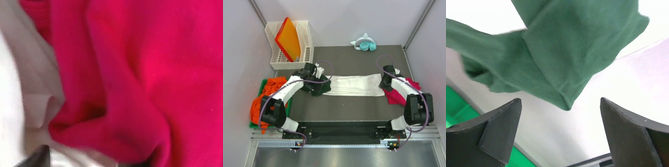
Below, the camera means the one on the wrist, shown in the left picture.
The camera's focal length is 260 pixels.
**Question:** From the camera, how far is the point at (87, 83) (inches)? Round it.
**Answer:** 5 in

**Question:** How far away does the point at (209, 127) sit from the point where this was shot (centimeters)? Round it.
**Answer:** 13 cm

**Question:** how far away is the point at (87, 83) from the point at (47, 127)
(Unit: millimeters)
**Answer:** 45 mm

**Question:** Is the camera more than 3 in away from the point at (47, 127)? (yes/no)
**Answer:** yes

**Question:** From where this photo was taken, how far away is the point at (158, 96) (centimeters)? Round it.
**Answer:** 13 cm

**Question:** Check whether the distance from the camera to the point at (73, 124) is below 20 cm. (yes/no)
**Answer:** yes

